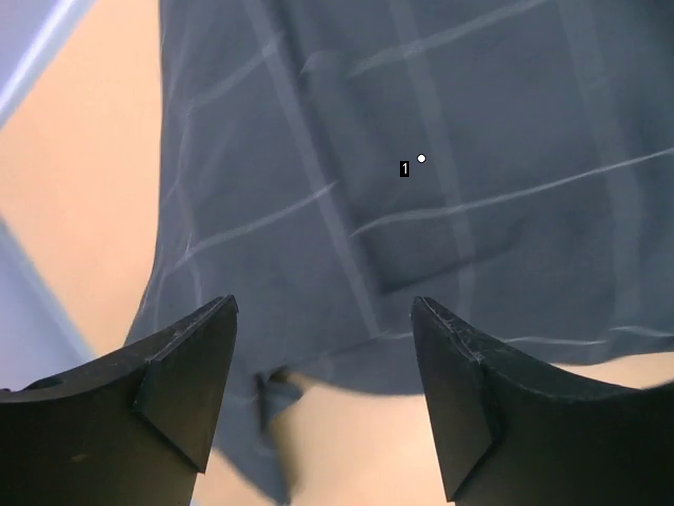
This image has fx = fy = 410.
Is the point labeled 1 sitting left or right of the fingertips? right
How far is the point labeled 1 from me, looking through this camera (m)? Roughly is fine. roughly 0.28 m
